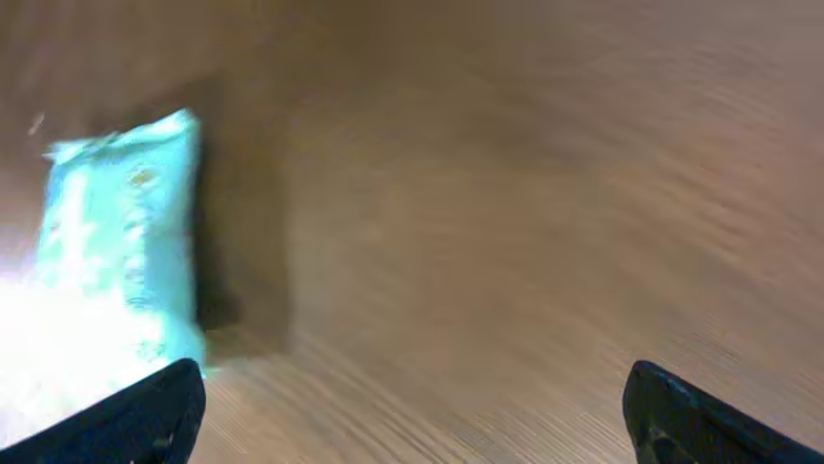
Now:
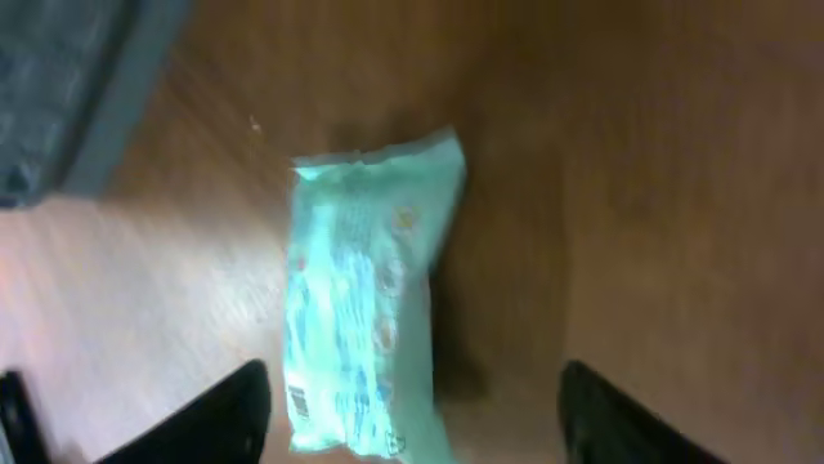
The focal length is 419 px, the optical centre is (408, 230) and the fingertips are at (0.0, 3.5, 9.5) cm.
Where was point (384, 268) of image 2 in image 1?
[128, 214]
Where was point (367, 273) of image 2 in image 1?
[115, 221]
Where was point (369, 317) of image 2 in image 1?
[116, 257]
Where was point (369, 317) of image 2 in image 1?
[116, 257]
